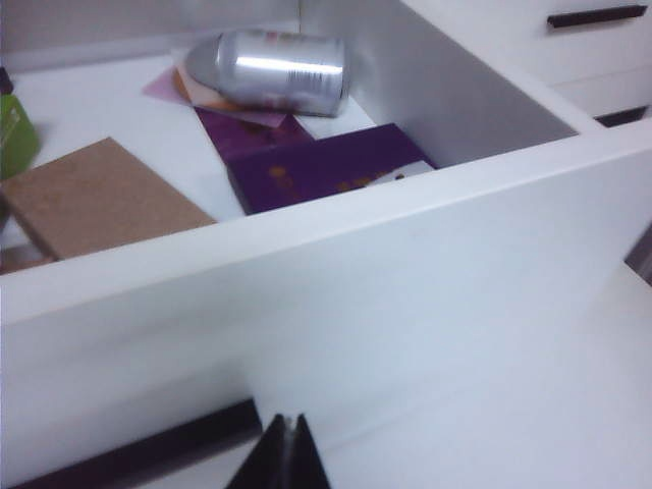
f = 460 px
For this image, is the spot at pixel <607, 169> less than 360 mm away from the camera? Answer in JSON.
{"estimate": true}
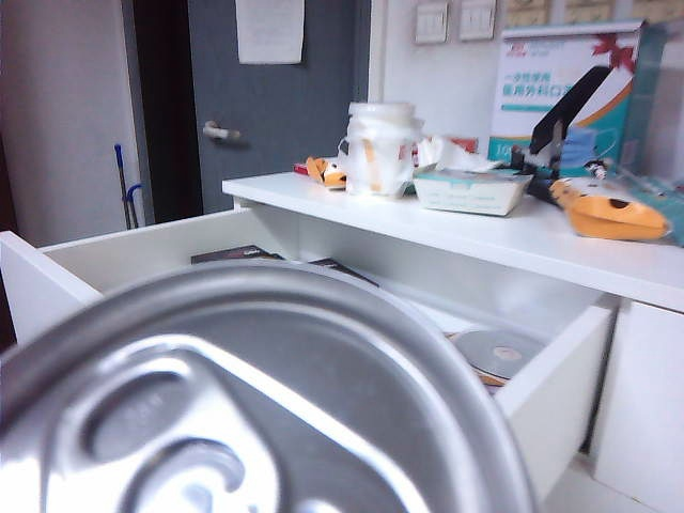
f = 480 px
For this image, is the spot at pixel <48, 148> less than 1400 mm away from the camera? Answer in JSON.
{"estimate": false}
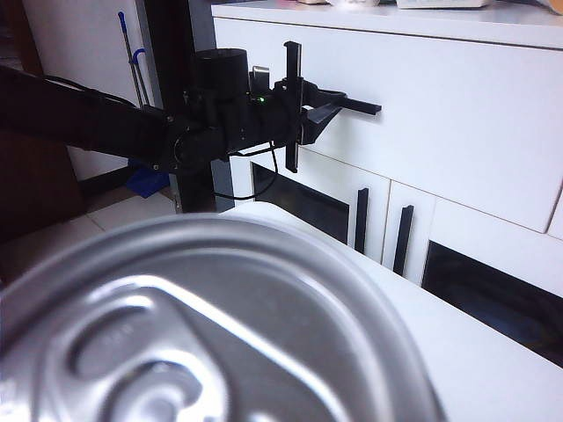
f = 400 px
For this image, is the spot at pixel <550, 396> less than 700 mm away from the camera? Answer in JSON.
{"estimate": true}
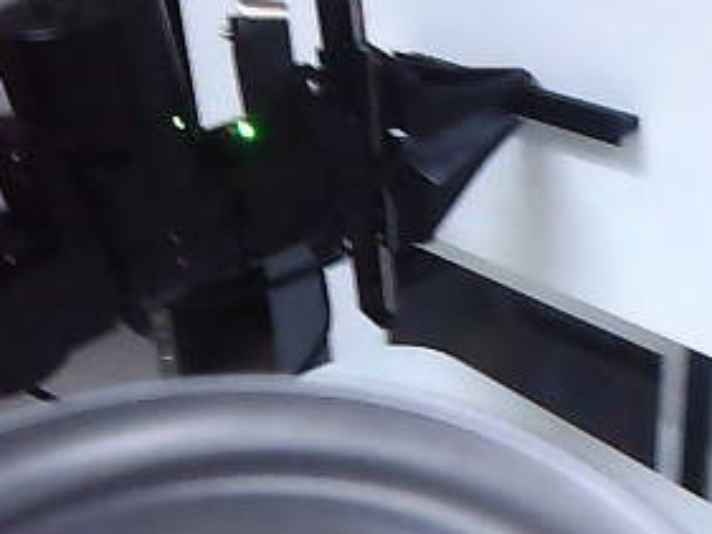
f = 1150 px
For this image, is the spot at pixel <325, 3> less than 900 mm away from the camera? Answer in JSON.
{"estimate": true}
